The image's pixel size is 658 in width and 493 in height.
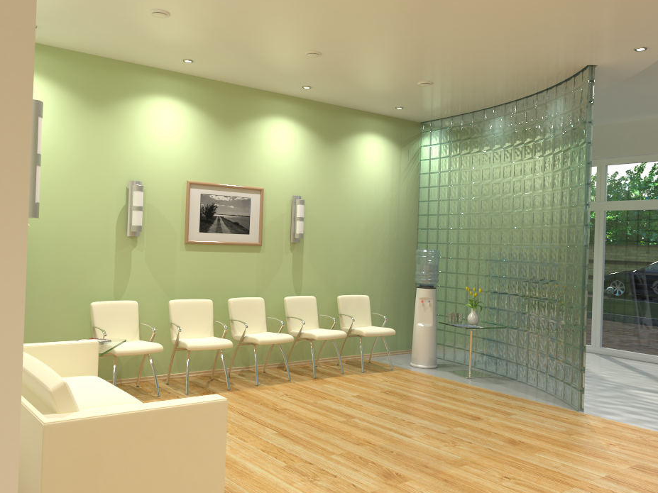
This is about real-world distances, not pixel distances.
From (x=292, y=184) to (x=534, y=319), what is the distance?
10.7 ft

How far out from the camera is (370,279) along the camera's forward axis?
8.64 m

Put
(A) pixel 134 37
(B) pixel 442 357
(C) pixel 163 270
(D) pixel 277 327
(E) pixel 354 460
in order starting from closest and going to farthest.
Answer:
(E) pixel 354 460 < (A) pixel 134 37 < (C) pixel 163 270 < (D) pixel 277 327 < (B) pixel 442 357

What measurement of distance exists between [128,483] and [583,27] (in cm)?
469

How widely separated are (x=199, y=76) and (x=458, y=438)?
15.2ft

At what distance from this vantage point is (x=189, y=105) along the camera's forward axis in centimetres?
692

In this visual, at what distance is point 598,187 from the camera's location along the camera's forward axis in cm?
983

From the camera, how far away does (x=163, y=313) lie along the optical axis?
22.3 feet

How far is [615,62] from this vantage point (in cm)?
602

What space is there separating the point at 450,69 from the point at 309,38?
1647mm

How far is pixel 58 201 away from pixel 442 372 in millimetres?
4812

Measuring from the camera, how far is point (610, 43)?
548 centimetres

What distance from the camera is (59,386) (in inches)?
108

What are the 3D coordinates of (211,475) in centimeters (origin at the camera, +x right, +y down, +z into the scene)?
(-57, 112, 308)

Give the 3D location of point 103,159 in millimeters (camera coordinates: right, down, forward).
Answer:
(-2296, -881, 6349)

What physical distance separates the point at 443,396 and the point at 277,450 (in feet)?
8.06

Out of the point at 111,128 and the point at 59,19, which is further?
the point at 111,128

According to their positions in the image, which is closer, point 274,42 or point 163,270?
point 274,42

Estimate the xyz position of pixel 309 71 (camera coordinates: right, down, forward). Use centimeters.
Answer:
(-21, -185, 666)

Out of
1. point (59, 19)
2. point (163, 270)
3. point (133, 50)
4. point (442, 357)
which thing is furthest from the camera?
point (442, 357)

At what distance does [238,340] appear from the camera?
6961mm

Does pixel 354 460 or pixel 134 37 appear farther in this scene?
pixel 134 37

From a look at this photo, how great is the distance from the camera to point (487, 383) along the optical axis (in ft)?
23.9
